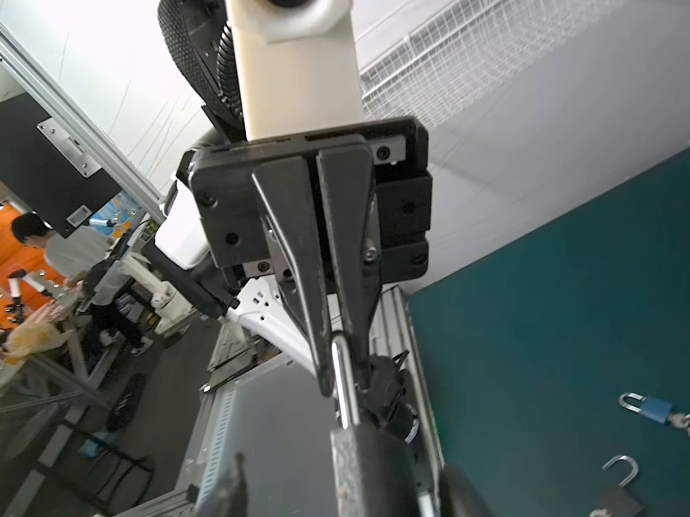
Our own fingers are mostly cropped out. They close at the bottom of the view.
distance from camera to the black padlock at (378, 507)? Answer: 3.1 in or so.
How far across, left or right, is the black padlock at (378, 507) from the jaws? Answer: From here, 0.3 in right.
